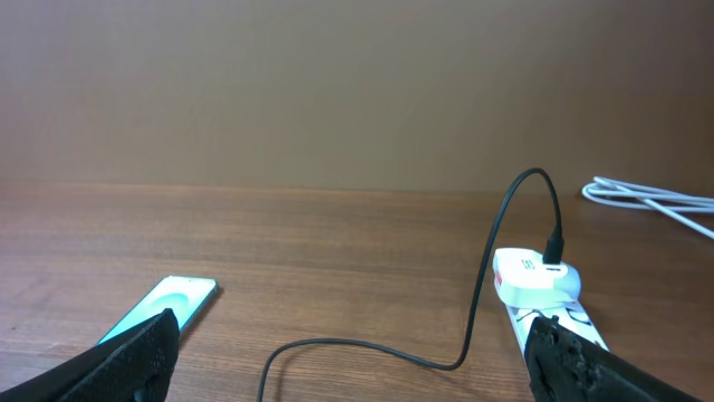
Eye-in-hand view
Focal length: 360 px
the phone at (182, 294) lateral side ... left
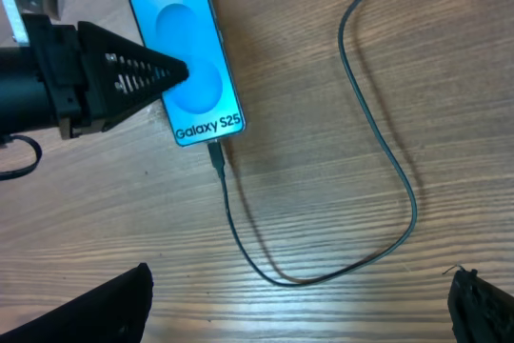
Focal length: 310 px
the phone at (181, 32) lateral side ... left
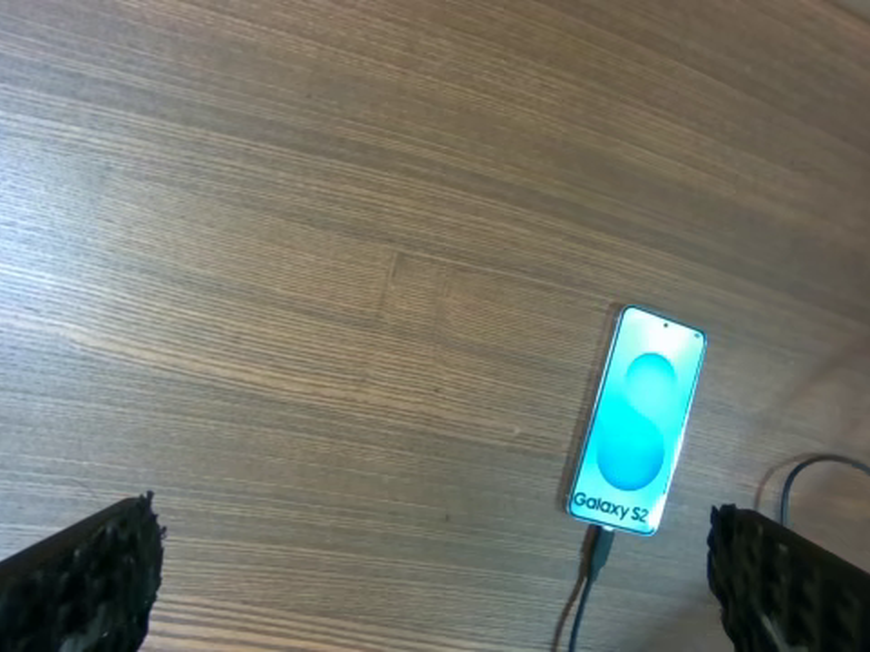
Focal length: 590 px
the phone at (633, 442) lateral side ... right
